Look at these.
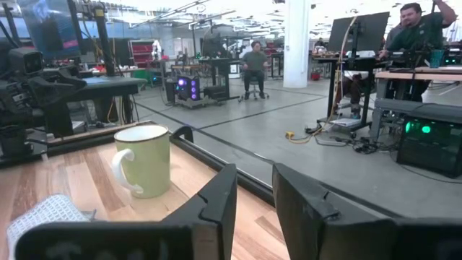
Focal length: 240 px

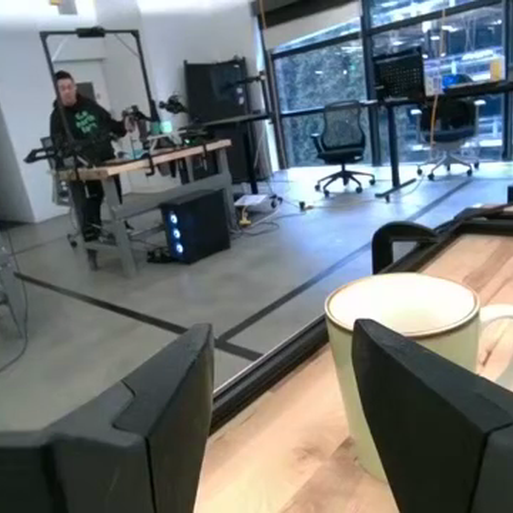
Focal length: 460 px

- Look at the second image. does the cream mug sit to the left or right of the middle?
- right
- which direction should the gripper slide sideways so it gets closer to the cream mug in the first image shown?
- left
